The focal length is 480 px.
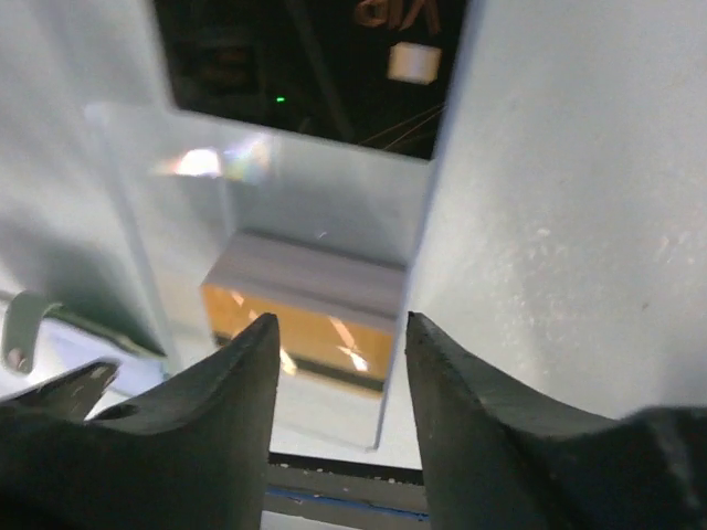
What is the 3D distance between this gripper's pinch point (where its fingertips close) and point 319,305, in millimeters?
47

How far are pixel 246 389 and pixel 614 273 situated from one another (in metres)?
0.152

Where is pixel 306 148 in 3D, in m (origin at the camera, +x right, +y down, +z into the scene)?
(-0.018, -0.046, 0.186)

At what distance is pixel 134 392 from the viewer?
0.398 metres

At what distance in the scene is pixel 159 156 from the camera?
209mm

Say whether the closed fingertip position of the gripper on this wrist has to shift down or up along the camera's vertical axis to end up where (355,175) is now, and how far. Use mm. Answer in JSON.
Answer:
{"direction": "up", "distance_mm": 53}

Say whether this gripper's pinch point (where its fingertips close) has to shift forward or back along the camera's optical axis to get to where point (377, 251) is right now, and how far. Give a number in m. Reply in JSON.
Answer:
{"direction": "forward", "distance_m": 0.064}

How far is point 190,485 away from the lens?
68mm

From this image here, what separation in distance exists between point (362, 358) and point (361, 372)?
11 millimetres

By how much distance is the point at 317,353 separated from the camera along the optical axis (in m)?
0.210

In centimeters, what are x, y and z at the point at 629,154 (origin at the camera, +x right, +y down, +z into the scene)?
(8.8, -3.6, 15.3)

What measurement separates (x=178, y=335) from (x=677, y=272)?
11.05 inches

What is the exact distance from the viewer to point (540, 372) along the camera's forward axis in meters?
0.240

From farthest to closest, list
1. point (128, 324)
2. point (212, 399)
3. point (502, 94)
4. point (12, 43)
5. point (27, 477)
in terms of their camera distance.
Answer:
point (128, 324)
point (12, 43)
point (502, 94)
point (212, 399)
point (27, 477)

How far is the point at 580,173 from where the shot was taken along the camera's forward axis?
0.532 feet

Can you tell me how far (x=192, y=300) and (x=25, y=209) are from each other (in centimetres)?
10.7

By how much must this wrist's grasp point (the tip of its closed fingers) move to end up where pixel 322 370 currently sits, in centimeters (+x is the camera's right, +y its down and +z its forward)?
(-1.1, 3.1, 6.9)

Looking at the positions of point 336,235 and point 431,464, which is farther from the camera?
point 336,235

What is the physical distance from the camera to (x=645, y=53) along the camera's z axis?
0.435 feet

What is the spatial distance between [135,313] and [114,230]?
0.256 feet

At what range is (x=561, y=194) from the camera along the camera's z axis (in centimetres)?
17.0

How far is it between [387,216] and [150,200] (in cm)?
11.9

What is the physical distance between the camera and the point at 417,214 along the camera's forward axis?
193 mm

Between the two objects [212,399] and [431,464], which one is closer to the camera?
[212,399]

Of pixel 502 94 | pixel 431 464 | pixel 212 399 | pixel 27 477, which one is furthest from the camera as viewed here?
pixel 502 94

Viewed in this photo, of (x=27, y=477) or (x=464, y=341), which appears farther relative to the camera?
(x=464, y=341)

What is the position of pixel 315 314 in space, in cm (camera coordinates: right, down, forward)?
(-1.6, 2.0, 19.3)
